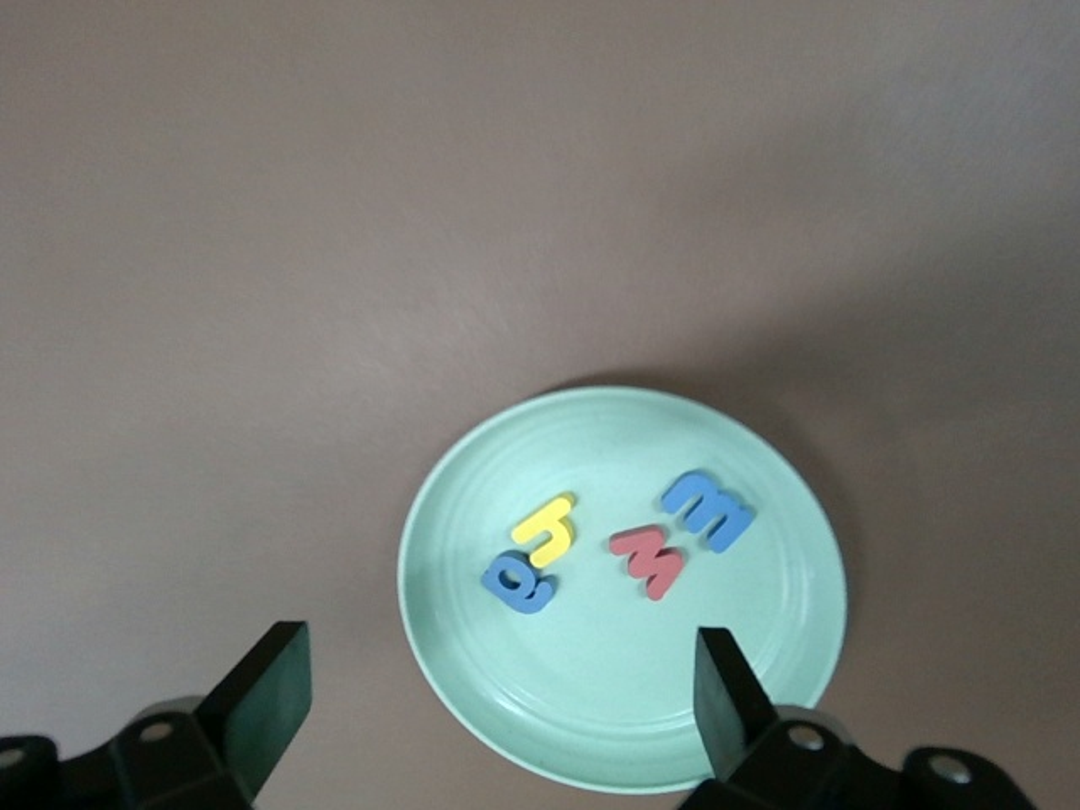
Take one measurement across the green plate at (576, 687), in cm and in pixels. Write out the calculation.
Actual size: about 19.7 cm
Edge pixels: (445, 703), (790, 465)
Size in pixels = sqrt((790 - 445)^2 + (703 - 465)^2) = 419 px
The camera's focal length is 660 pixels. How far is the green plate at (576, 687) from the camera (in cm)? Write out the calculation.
Depth = focal length * actual size / size in pixels = 660 * 19.7 / 419 = 31.0 cm
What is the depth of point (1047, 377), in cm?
26.5
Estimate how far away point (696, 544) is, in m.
0.30
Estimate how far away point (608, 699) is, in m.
0.32
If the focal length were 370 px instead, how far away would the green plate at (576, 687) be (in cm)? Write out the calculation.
Depth = focal length * actual size / size in pixels = 370 * 19.7 / 419 = 17.4 cm
